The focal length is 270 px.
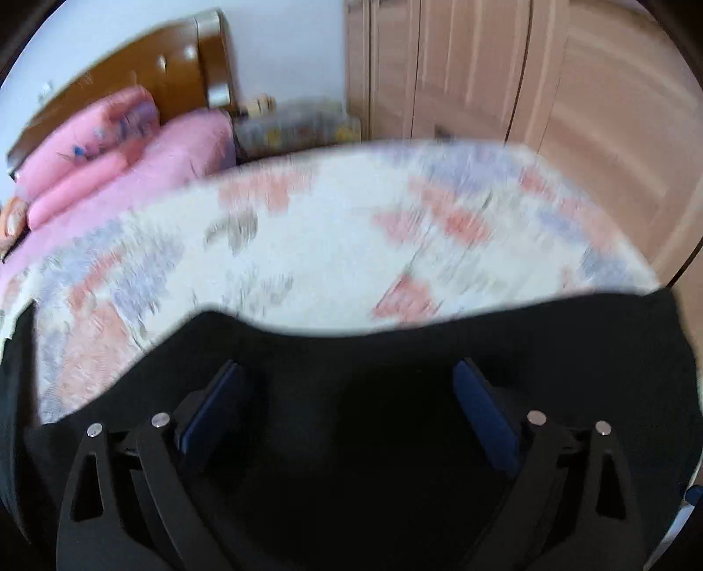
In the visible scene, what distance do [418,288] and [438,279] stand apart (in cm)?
1.8

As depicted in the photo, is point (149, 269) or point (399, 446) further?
point (149, 269)

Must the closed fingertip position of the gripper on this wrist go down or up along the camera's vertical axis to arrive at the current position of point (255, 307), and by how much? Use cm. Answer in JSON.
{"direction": "up", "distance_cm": 2.4}

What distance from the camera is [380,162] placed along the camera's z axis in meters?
0.296

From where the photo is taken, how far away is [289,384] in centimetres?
12.1

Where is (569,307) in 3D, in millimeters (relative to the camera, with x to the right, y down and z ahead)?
(138, 10, 129)

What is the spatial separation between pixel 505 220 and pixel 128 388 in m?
0.328

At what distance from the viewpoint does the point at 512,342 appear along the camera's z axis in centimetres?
12.5

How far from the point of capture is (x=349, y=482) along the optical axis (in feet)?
0.309

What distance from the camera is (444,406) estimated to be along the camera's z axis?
4.41 inches

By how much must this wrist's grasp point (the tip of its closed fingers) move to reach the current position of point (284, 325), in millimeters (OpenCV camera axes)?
(-40, -13, 37)

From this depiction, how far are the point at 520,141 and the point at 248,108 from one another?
127.9 cm

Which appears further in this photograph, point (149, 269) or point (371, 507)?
point (149, 269)

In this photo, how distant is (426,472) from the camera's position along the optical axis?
0.311 feet

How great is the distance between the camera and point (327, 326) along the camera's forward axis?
0.167 metres

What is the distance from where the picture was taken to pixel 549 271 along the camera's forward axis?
0.192 meters

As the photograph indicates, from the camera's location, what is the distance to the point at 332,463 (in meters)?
0.100

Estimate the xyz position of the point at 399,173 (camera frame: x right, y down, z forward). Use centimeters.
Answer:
(5.6, -13.0, 28.0)

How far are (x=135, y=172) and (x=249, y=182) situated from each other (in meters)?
0.731

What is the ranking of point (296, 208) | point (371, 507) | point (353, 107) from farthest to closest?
point (353, 107)
point (296, 208)
point (371, 507)

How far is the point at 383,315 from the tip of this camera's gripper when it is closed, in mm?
50

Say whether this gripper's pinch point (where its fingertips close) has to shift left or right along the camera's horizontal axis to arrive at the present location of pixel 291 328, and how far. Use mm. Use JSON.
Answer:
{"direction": "left", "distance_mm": 36}

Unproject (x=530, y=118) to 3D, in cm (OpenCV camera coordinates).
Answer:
(33.5, -31.9, 34.6)

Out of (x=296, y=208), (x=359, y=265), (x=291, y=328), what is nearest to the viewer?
(x=291, y=328)

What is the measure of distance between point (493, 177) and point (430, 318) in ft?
0.772

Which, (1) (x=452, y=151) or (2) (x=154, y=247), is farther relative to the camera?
(1) (x=452, y=151)
